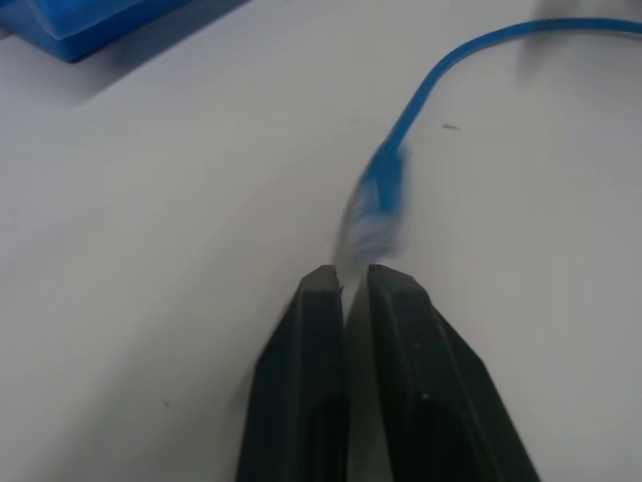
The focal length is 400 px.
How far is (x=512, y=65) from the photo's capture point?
0.159m

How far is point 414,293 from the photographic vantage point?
0.076 m

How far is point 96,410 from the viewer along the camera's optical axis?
8.6 cm

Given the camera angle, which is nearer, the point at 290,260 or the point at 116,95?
the point at 290,260

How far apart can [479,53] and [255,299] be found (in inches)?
5.40

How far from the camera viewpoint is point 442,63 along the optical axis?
154 mm

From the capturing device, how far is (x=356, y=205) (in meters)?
0.114

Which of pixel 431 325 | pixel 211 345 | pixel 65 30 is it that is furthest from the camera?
pixel 65 30

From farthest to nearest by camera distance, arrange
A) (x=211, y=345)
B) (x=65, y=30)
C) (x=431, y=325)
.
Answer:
1. (x=65, y=30)
2. (x=211, y=345)
3. (x=431, y=325)

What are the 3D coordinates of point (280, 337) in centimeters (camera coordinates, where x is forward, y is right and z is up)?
(7.0, -0.7, -1.7)

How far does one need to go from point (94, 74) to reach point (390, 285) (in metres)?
0.144

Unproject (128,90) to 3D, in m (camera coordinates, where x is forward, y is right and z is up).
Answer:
(0.148, -0.072, 0.057)

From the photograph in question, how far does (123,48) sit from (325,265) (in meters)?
0.133

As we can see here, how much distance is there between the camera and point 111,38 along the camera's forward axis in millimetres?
160

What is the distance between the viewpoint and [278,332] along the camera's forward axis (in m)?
0.072

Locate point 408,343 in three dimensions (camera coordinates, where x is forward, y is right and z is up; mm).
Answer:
(65, 14, -17)

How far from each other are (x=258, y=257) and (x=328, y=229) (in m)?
0.021

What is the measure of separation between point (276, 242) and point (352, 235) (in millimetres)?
21

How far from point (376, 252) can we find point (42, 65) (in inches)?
5.84

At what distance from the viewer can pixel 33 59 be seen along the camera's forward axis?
0.499 feet

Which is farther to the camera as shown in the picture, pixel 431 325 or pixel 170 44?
pixel 170 44

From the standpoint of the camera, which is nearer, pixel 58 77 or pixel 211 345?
pixel 211 345

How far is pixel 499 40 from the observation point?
167mm
